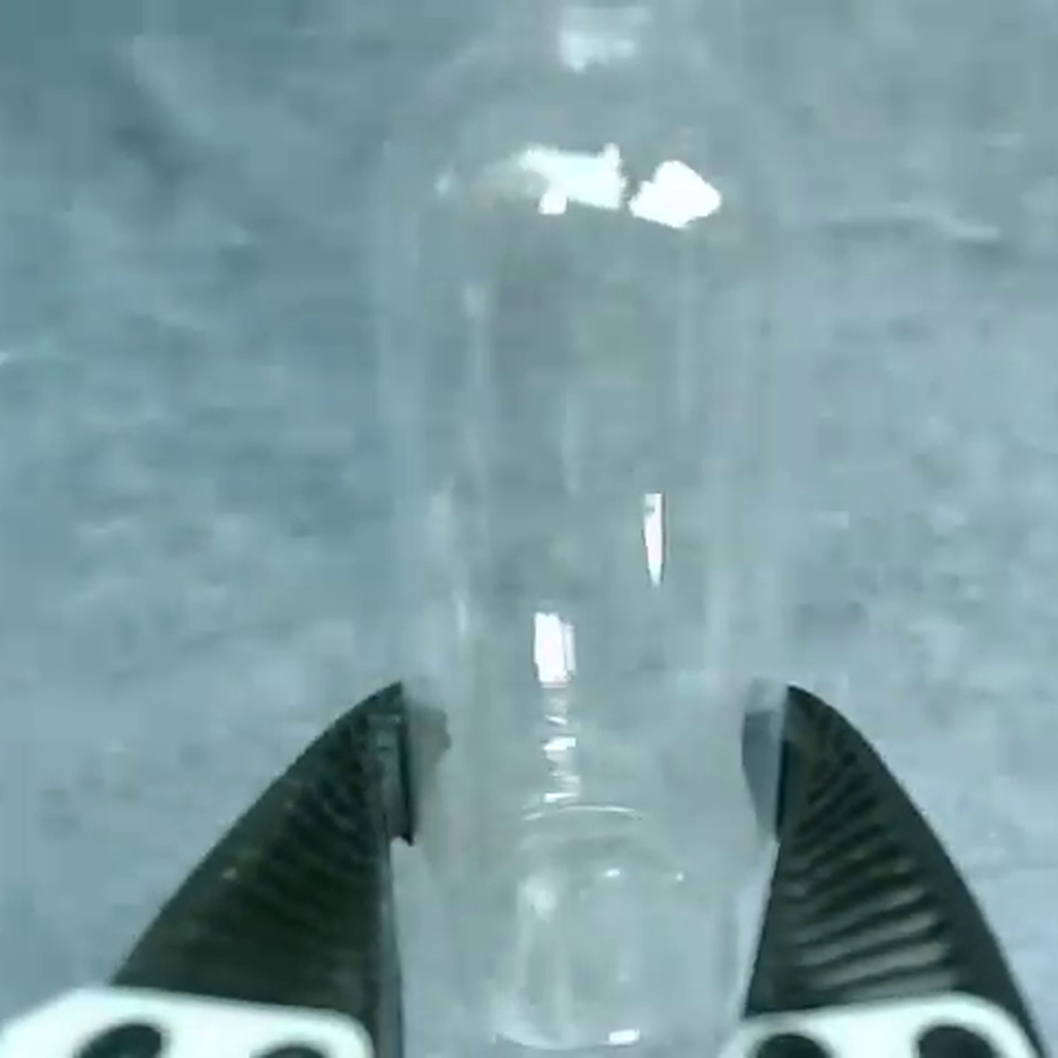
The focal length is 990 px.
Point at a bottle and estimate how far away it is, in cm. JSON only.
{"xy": [580, 243], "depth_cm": 13.4}
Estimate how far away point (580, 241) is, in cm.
13.4
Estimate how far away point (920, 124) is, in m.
0.126
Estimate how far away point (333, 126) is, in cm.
12.5
